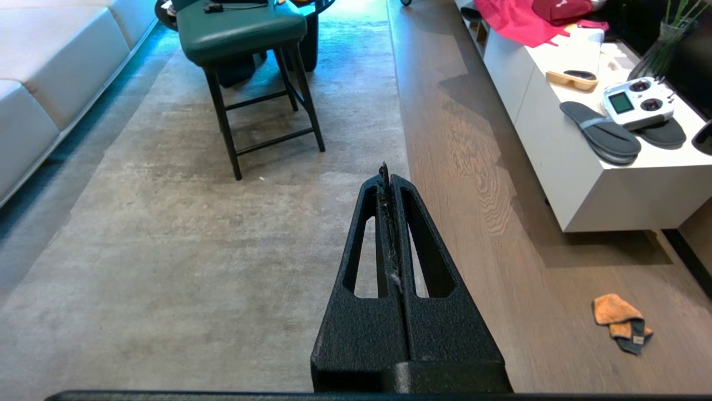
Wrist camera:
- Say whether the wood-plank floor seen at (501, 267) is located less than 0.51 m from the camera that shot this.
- No
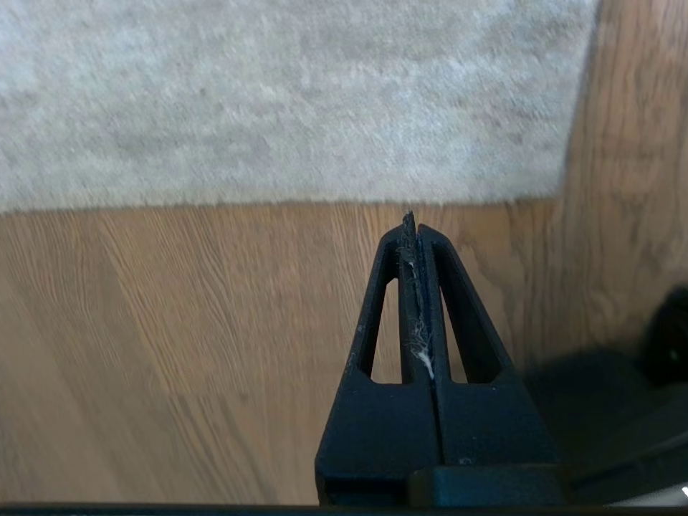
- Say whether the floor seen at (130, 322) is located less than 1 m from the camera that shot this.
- Yes
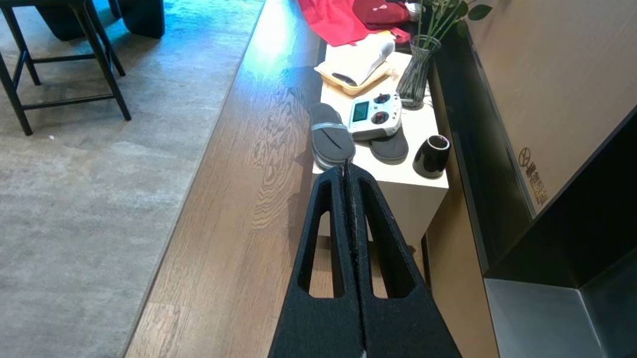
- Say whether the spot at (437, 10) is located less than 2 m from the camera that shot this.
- Yes
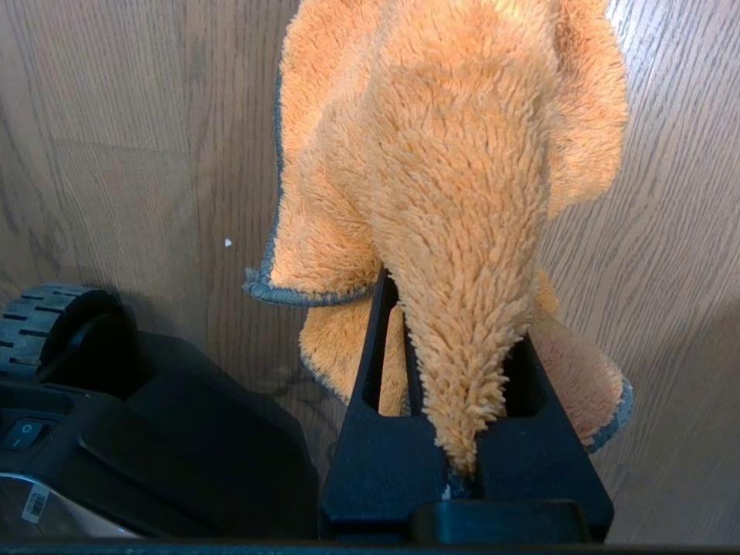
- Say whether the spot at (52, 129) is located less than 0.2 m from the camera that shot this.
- No
